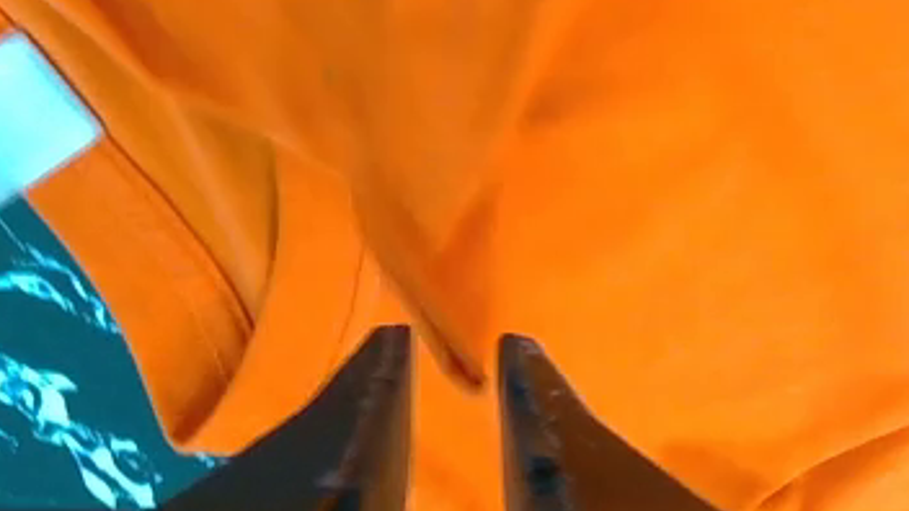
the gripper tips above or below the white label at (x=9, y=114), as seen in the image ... below
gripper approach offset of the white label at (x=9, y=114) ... 0.066 m
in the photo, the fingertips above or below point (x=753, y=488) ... above
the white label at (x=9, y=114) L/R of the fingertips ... left
